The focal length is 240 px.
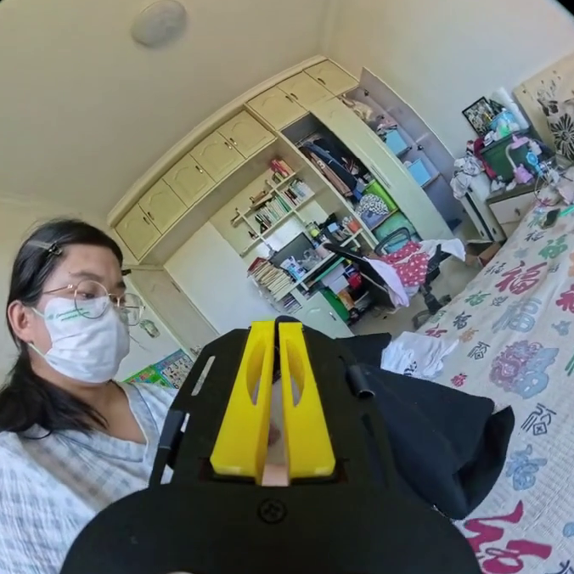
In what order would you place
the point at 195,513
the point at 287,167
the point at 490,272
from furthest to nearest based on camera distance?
the point at 287,167, the point at 490,272, the point at 195,513

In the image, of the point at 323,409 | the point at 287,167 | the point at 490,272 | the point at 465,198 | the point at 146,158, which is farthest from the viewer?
the point at 287,167

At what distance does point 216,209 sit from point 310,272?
4.991 ft

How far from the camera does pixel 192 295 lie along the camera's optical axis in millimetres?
3113

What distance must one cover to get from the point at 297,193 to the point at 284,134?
28.71 inches

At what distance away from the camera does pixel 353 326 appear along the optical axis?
2939mm

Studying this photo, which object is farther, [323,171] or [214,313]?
[214,313]

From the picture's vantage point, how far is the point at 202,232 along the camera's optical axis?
3067 mm

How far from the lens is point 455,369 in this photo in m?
0.51

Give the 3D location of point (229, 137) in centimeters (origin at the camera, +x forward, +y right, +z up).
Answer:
(252.8, -64.5, 177.8)

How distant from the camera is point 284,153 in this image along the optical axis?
270.1cm

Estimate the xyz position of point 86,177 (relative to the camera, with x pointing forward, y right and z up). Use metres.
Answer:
(1.789, -1.975, 1.202)

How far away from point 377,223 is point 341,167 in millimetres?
721

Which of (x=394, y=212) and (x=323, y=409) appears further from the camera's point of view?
(x=394, y=212)

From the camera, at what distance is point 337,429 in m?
0.06

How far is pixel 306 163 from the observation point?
2.48m

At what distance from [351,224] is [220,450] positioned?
265.8 centimetres

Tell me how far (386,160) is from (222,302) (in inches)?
103.17

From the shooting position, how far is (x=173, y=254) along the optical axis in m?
3.11

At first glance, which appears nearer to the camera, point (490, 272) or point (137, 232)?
point (490, 272)

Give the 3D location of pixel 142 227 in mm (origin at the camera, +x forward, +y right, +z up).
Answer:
(2553, -1719, 768)

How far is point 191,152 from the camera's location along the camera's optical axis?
254.2cm

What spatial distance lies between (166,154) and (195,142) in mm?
372
